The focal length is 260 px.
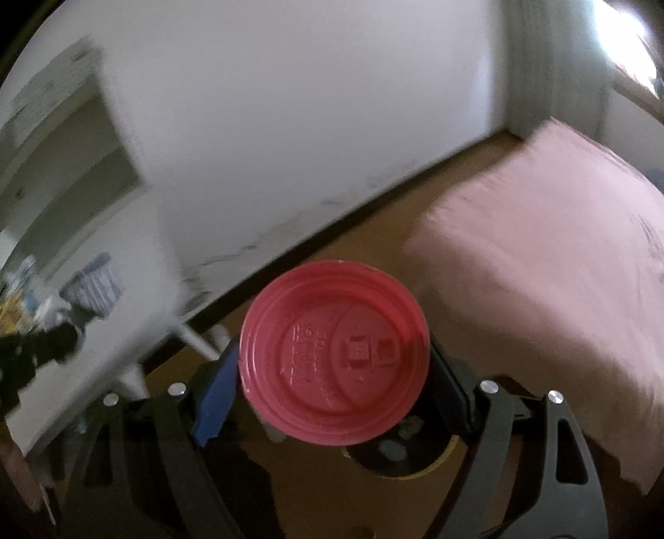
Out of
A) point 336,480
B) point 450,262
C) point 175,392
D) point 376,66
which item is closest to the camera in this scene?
point 175,392

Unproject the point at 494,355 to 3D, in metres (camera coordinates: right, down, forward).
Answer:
(0.313, 0.167, 0.404)

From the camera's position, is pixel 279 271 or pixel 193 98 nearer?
pixel 193 98

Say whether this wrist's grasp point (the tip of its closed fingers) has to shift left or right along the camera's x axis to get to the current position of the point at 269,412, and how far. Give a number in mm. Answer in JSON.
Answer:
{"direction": "left", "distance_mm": 28}

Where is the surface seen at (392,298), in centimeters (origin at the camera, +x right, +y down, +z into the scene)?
(2.6, 1.3, 11.1)

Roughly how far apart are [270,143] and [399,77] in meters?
0.67

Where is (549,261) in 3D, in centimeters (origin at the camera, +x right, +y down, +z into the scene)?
(44.8, -2.0, 38.6)

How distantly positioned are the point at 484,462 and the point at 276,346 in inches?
3.60

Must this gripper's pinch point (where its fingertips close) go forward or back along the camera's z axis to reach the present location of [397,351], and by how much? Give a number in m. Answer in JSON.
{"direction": "back", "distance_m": 0.028}

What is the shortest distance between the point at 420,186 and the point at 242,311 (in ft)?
3.75

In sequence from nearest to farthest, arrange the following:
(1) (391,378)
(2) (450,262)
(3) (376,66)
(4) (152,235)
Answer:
1. (1) (391,378)
2. (4) (152,235)
3. (2) (450,262)
4. (3) (376,66)

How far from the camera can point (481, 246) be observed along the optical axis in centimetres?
43.8

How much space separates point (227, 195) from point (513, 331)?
2.688 feet

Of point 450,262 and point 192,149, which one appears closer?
point 450,262

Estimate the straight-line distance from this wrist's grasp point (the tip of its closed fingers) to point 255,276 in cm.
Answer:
87.8

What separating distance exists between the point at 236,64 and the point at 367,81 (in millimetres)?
520

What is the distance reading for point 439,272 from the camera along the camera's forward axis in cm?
47.1

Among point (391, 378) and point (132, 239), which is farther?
point (132, 239)

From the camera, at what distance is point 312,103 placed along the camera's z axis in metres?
0.72

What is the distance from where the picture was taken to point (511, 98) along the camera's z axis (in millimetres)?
1510

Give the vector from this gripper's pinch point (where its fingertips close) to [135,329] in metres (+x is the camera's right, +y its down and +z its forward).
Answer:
(-0.166, 0.012, 0.030)

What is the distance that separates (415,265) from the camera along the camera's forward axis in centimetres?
53.6

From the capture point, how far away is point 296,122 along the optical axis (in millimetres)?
732

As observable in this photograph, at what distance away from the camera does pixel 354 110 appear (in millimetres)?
838

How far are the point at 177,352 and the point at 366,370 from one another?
102.8 centimetres

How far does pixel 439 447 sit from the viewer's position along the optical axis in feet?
1.27

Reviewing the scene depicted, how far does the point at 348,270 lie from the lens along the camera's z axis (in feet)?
0.39
